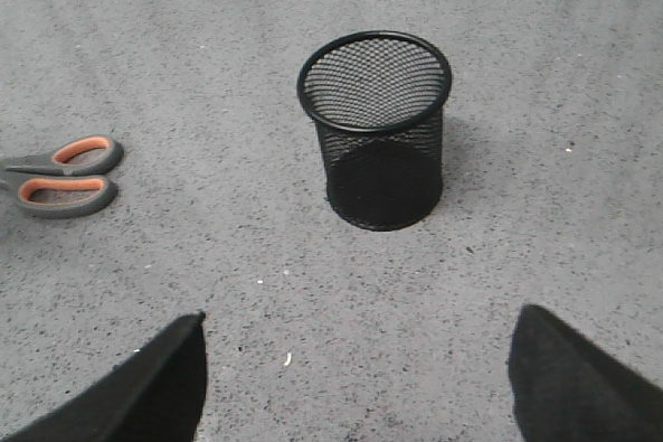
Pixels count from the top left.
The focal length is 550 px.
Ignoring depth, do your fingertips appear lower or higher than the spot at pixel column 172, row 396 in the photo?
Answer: higher
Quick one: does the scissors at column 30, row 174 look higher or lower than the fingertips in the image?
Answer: higher
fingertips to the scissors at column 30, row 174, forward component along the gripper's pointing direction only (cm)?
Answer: 29.9 cm
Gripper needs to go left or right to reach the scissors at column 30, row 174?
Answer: left
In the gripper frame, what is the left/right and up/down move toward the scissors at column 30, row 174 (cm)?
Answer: 24.4 cm to the left, then 5.5 cm down
